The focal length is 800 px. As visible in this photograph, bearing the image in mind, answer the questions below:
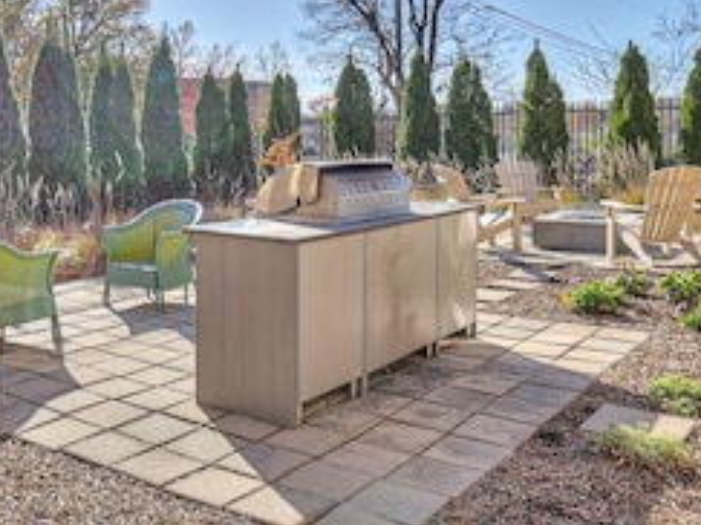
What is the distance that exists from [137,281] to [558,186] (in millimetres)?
8392

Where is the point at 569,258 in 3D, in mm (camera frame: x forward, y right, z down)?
(7804, 1915, -84)

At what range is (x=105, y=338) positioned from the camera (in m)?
4.56

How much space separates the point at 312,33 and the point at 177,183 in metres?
6.30

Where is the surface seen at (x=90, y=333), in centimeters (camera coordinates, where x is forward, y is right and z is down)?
(467, -158, 43)

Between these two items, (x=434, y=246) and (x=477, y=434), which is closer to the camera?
(x=477, y=434)

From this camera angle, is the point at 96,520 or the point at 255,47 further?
the point at 255,47

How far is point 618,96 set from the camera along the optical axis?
1283 cm

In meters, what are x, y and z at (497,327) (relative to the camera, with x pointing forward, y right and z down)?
(5.11, 0.83, 0.36)

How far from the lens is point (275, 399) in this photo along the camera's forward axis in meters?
3.30

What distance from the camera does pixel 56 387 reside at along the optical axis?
12.0ft

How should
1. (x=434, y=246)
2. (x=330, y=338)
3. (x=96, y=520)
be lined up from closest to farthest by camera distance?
(x=96, y=520) → (x=330, y=338) → (x=434, y=246)

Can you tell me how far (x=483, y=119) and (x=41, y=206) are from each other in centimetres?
788

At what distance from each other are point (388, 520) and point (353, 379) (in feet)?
3.71

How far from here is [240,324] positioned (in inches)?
131

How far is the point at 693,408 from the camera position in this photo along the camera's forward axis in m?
3.67

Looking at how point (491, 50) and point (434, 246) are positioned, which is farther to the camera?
point (491, 50)

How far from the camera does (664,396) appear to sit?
149 inches

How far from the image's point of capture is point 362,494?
2718 millimetres

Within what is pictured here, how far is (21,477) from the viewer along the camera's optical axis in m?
2.67

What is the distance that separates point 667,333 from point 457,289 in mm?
1303

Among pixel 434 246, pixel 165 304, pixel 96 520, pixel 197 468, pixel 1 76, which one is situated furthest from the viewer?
pixel 1 76

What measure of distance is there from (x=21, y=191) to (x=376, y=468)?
637 centimetres
